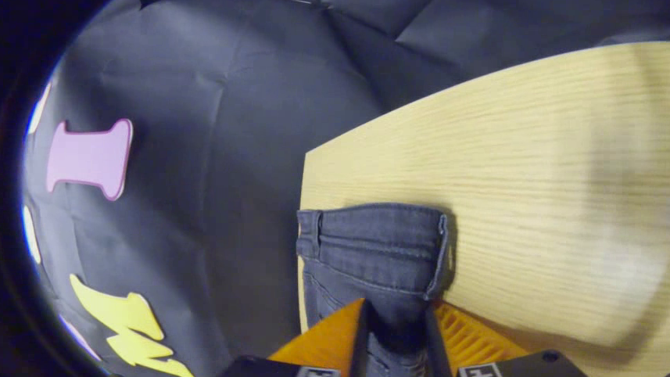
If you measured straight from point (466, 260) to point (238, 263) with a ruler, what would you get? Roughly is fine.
about 0.43 metres
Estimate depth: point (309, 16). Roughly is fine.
about 0.43 metres
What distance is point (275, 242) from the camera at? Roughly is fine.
about 0.47 metres
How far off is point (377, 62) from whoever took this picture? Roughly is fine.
about 0.52 metres
